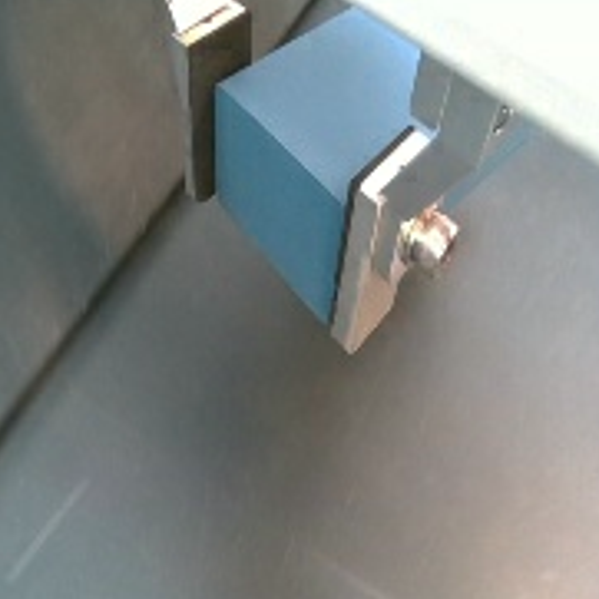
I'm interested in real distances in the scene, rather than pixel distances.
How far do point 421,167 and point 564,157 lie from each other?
0.179 metres

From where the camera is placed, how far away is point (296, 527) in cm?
15.2

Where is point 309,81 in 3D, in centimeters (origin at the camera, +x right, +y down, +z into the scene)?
(0.2, -4.6, 15.1)

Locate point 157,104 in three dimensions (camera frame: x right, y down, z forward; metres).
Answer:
(-0.057, -0.058, 0.205)

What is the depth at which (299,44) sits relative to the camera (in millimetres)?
162

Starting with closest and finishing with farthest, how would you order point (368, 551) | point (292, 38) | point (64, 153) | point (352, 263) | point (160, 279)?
1. point (352, 263)
2. point (368, 551)
3. point (64, 153)
4. point (160, 279)
5. point (292, 38)

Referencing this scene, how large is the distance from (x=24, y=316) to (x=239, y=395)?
7.2 centimetres

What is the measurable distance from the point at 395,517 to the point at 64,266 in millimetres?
123

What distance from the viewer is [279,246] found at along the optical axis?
0.145 meters

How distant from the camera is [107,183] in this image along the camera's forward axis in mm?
184

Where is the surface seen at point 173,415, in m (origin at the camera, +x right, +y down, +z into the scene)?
(-0.041, 0.028, 0.166)

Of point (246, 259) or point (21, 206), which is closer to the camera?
point (21, 206)

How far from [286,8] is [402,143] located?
17.8 cm

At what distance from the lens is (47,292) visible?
16.4 cm

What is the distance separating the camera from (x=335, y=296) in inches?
5.11

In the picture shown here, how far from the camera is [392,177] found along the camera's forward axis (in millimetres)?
113

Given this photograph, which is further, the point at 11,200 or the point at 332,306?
the point at 11,200

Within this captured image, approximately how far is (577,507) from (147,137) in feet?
0.582

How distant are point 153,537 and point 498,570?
0.101 m

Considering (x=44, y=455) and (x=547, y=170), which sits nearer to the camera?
(x=44, y=455)

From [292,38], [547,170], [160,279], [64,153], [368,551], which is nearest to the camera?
[368,551]

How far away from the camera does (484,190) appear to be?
0.238 metres

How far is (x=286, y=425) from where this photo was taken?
16.9cm
